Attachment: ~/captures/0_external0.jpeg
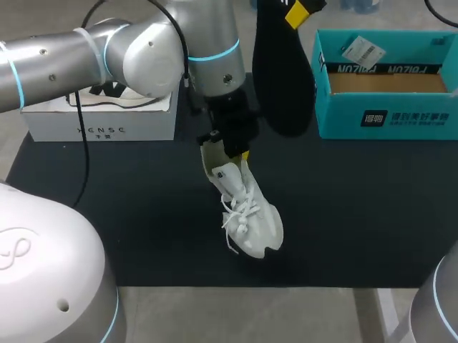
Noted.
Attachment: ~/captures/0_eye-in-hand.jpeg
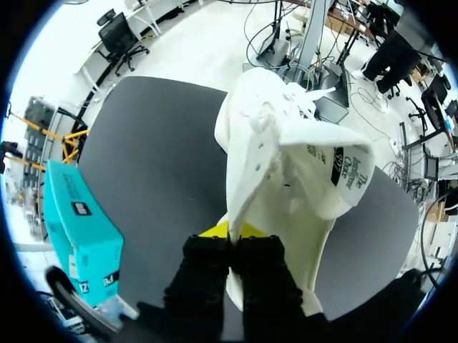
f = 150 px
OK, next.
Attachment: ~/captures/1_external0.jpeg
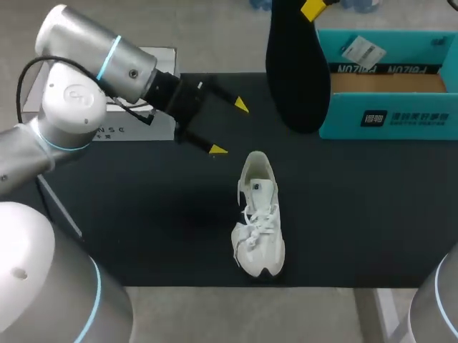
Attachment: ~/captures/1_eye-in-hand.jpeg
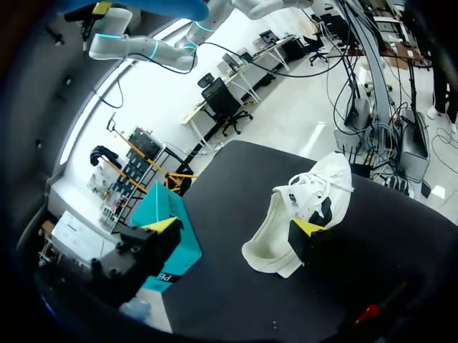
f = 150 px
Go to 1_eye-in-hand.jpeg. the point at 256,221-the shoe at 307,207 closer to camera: the shoe at 307,207
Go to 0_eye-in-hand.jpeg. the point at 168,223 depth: 0.266 meters
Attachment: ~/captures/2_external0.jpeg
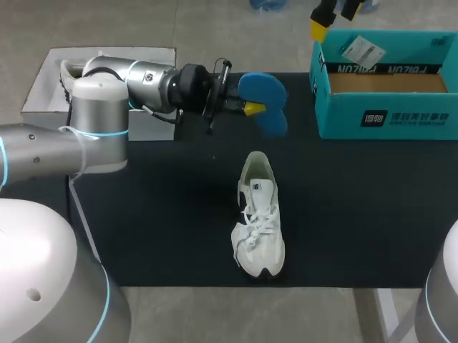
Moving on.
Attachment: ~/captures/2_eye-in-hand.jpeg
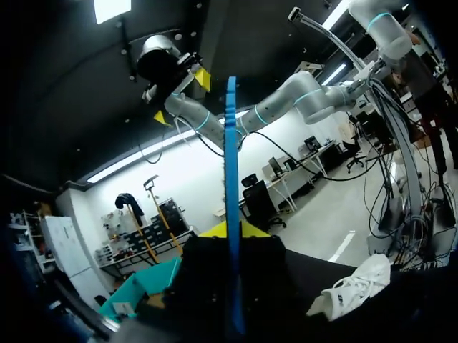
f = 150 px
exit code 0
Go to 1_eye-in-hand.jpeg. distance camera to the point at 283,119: 1.966 meters
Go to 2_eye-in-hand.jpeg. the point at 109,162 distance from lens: 2.481 meters
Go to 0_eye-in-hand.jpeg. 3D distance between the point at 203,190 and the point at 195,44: 1.983 meters
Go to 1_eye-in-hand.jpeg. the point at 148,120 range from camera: 2.566 meters
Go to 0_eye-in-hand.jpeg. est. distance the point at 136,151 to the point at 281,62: 1.019 meters
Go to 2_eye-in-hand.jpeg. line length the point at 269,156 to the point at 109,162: 3.851 meters
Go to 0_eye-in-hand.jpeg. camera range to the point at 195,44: 1.376 meters
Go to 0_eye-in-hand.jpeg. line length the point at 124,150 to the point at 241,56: 1.481 meters
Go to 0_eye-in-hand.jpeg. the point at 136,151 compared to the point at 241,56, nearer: the point at 136,151
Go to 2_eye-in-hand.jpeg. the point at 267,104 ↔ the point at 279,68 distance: 4.337 meters
